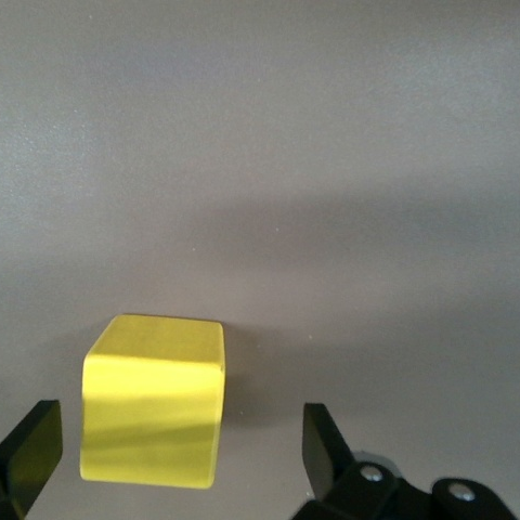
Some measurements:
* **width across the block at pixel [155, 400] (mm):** 49
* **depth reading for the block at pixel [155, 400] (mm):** 146
